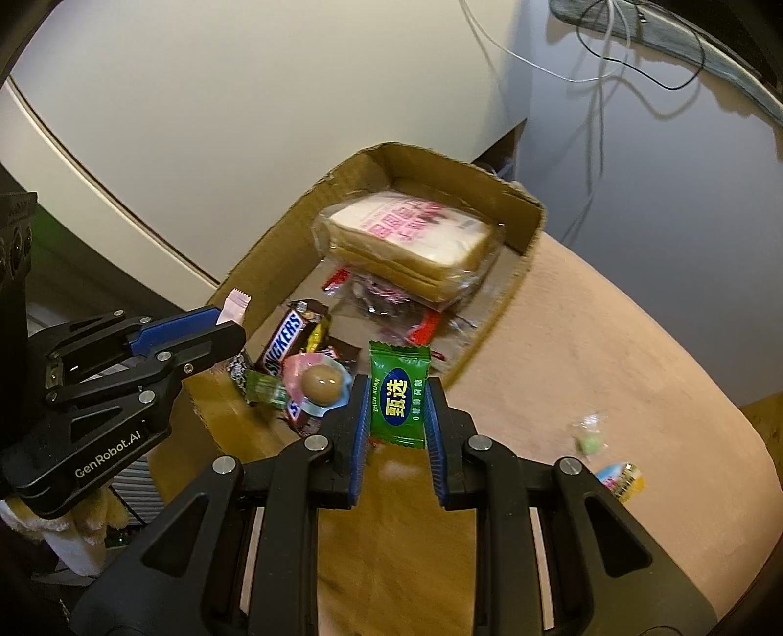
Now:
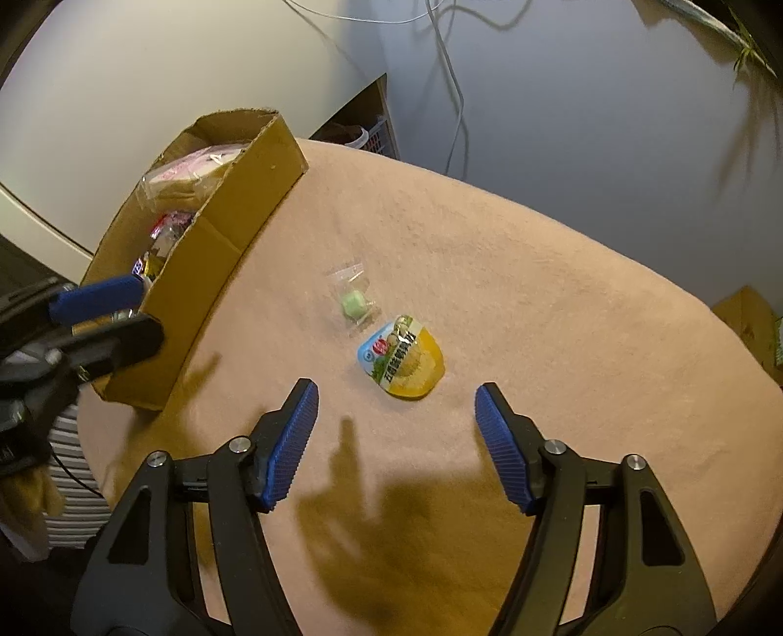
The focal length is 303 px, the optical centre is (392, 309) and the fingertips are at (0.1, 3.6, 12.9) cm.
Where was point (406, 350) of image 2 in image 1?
[625, 489]
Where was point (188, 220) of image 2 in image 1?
[409, 304]
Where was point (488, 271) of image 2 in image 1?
[674, 424]
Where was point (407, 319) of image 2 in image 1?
[632, 466]
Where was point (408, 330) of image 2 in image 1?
[631, 475]
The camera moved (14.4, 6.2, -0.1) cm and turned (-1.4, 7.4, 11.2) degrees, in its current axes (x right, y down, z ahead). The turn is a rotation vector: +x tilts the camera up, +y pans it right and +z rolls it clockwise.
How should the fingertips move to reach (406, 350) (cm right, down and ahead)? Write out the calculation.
In image 1: (625, 489)
Lens distortion: too large to triangulate
Depth by eye: about 14.3 cm
Right of the camera = (x - centre x) * depth / focal length = (406 - 392) * 14.3 / 303 = 0.7 cm
Down from the camera = (y - centre y) * depth / focal length = (350 - 309) * 14.3 / 303 = 1.9 cm
Offset = (right, down, depth) - fingertips = (0.7, 1.9, 14.3) - (0.1, 3.6, 12.9) = (0.6, -1.7, 1.4) cm
Between the fingers? no
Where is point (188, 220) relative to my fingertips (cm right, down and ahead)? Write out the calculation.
In image 1: (409, 304)
Lens distortion: too large to triangulate
Depth by eye: about 19.4 cm
Right of the camera: about -16.3 cm
Down from the camera: about -7.1 cm
Offset = (right, down, depth) - fingertips = (-16.3, -7.1, 19.4) - (0.1, 3.6, 12.9) = (-16.4, -10.7, 6.5) cm
Between the fingers? no
